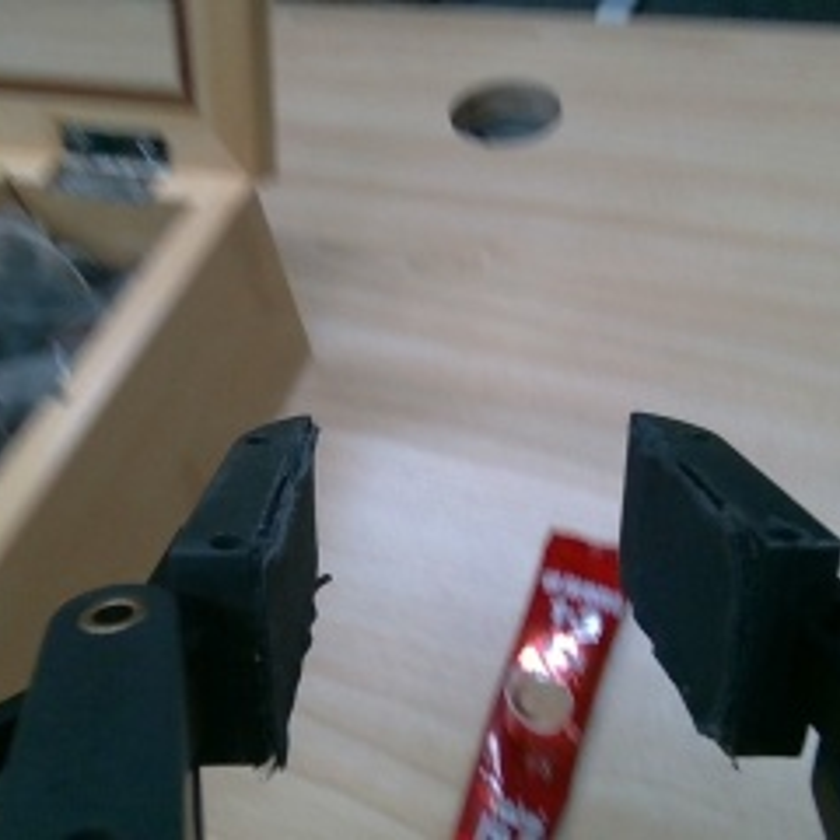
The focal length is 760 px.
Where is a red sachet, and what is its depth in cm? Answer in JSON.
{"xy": [575, 603], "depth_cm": 19.7}
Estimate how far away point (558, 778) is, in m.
0.17
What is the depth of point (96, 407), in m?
0.17
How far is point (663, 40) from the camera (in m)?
0.36
